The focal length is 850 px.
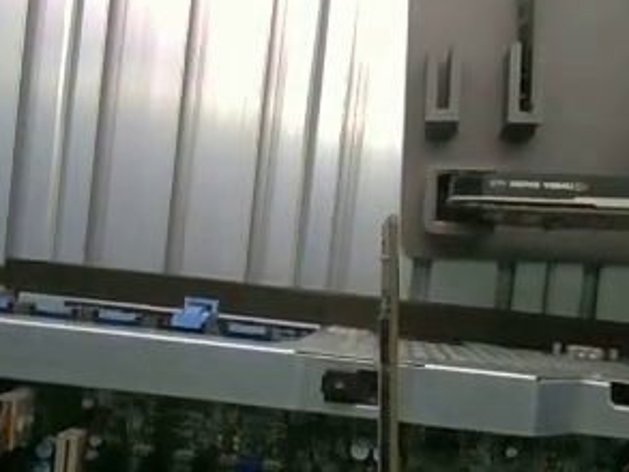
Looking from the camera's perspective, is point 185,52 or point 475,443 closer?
point 475,443

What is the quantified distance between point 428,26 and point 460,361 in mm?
197

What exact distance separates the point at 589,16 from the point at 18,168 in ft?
0.916

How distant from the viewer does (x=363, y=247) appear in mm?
400

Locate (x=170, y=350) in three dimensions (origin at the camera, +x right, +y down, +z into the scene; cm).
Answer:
(-4.0, 3.2, 23.8)

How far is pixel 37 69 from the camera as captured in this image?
423 mm

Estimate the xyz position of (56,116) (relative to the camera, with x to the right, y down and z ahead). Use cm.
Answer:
(-12.4, -5.7, 42.0)

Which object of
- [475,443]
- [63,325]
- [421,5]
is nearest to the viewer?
[63,325]

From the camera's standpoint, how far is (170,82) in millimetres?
416

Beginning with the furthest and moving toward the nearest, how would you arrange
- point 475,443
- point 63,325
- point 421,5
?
point 421,5, point 475,443, point 63,325

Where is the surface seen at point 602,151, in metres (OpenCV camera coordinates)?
(0.132, -0.039, 0.386)

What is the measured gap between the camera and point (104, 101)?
418 millimetres

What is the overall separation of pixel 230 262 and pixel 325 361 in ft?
0.581

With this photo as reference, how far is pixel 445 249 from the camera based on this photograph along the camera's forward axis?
39.5cm

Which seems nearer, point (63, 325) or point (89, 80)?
point (63, 325)

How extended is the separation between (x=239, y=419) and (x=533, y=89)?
7.75 inches

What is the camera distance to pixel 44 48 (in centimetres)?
42.3

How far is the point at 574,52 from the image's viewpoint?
1.281 ft

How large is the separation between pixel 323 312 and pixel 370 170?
0.233 feet

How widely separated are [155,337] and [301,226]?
17.2cm

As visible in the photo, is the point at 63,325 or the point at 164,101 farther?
the point at 164,101

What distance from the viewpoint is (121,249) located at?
411 millimetres

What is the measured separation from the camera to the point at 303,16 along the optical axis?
41.2cm
